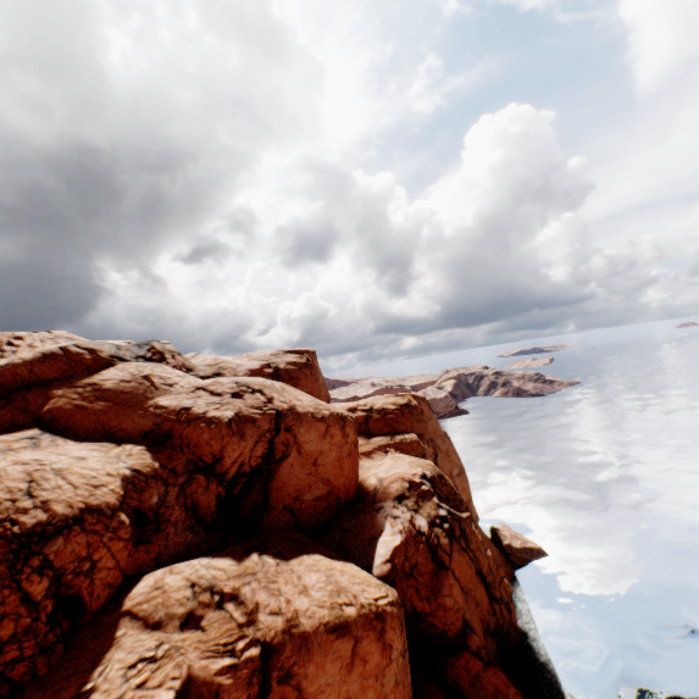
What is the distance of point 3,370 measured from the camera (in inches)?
1046

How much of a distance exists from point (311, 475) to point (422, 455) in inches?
833

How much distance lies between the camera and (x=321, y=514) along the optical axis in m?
31.4

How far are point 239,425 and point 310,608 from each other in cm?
1291

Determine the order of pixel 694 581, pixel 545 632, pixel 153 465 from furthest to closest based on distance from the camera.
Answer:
pixel 694 581, pixel 545 632, pixel 153 465

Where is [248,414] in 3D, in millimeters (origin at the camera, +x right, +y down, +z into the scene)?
(-7553, 4902, 28916)

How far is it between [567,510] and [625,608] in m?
19.9

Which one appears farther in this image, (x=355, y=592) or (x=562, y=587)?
(x=562, y=587)

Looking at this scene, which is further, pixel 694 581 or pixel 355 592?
pixel 694 581

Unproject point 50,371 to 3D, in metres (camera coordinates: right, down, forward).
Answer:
(-21.60, 1.68, 27.92)

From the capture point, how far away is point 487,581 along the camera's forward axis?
105ft

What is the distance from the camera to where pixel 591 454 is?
74.1 metres

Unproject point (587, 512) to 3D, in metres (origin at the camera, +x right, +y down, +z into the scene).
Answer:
(32.10, 22.28, 53.27)

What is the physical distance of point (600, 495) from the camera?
5735 centimetres

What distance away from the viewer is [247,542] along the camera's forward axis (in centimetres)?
2285

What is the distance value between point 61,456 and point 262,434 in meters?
12.2

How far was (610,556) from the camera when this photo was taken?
142ft

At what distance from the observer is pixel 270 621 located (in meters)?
18.2

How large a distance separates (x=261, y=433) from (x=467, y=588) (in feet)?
62.5

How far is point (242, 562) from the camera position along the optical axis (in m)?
20.8

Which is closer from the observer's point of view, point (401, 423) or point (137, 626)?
point (137, 626)

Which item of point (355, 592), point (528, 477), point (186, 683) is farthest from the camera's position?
point (528, 477)

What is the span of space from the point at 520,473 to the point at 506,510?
14.9 meters
